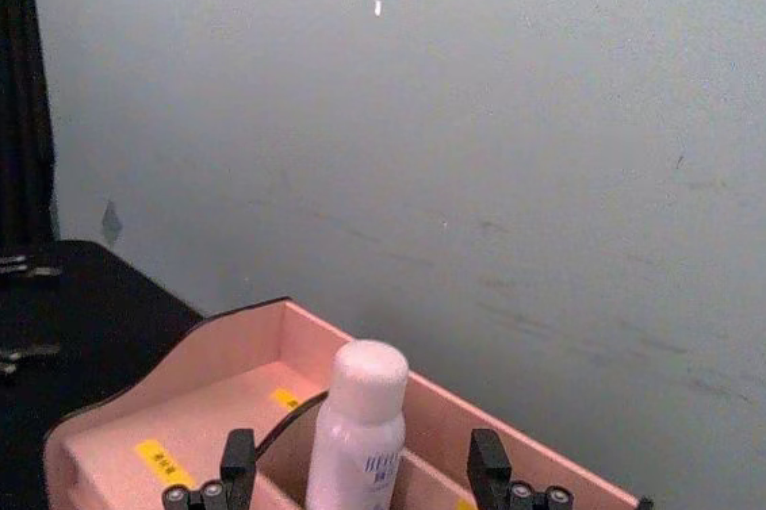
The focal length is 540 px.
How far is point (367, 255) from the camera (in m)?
0.487
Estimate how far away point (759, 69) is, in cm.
27.3
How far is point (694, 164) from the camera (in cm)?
30.0
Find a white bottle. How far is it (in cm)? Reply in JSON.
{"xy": [357, 447], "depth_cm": 24.7}
